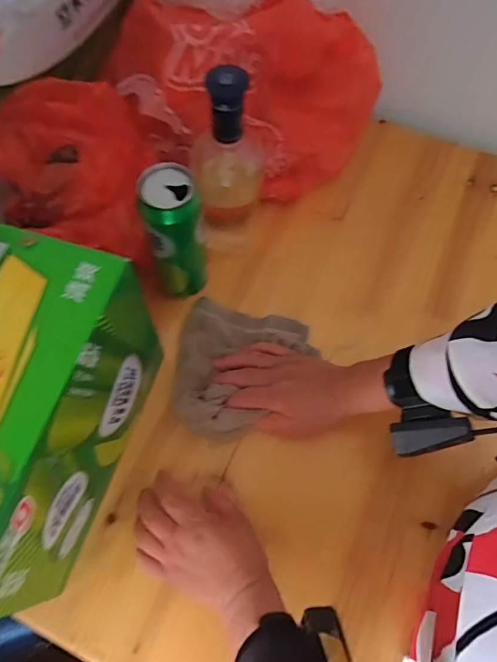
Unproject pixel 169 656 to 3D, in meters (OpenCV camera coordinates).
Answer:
(-0.076, 0.313, 0.415)

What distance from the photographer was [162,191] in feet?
1.411

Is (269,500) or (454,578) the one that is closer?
(454,578)

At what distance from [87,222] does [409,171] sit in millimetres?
443

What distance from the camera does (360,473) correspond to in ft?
1.608

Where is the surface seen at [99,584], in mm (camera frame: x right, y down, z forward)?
(-151, 256, 435)

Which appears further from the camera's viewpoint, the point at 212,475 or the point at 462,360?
the point at 212,475

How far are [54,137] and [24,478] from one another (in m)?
0.372

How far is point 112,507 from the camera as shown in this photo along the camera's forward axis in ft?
1.531

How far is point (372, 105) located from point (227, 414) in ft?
1.425

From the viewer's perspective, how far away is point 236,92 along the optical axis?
41.1 centimetres

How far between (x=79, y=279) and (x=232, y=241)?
0.307 metres

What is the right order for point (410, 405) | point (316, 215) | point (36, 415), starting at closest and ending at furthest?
point (36, 415)
point (410, 405)
point (316, 215)

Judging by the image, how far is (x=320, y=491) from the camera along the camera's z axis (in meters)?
0.487

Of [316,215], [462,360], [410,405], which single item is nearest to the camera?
[462,360]

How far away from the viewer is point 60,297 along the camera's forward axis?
33.3 centimetres

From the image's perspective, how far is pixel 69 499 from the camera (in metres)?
0.370

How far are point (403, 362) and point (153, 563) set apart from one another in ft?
0.986

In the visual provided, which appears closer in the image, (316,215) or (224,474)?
(224,474)

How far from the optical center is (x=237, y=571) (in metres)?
0.369

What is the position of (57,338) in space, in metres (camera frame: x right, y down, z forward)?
(-0.138, 0.006, 0.319)

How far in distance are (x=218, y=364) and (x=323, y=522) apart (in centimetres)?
20.8

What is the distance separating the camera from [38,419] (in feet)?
0.981
